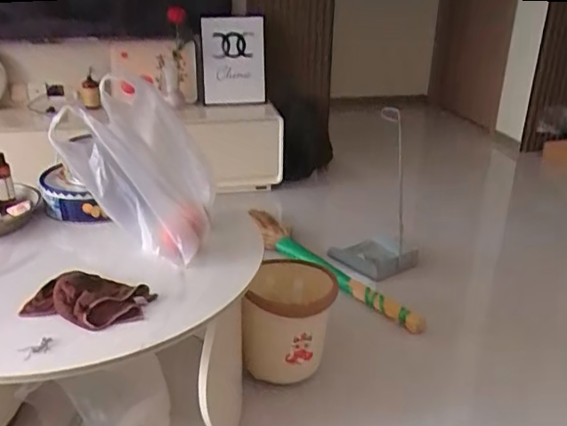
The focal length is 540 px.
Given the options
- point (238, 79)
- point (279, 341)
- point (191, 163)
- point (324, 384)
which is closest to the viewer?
point (191, 163)

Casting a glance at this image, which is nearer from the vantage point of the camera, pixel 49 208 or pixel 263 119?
pixel 49 208

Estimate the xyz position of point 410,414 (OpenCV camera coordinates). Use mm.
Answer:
(331, 526, 1439)

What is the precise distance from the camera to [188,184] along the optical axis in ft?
3.746

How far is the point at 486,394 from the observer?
1.457 metres

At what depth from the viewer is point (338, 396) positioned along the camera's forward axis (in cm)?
144.1

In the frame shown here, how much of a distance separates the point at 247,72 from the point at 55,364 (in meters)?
1.684

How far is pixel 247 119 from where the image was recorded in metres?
2.443

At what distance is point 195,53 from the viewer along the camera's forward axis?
7.431 ft

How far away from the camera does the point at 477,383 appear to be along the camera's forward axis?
4.844 feet

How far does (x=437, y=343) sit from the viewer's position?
5.321 ft

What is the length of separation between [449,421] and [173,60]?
171.0cm

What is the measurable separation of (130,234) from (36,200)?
37.1 cm

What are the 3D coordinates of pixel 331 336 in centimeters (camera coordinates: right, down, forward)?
(12.8, 33.1, 146.6)

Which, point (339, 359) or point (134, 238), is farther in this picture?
point (339, 359)

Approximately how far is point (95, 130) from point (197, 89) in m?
1.316

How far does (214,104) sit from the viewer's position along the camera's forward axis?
2592 mm

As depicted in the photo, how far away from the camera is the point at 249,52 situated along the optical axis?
216.1 cm

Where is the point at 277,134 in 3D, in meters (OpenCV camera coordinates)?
(-0.028, -0.339, 2.331)

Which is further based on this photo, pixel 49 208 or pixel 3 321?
pixel 49 208

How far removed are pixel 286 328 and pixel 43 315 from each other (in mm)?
561

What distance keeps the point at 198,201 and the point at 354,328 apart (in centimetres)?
65.2

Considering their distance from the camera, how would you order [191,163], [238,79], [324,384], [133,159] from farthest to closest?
1. [238,79]
2. [324,384]
3. [191,163]
4. [133,159]
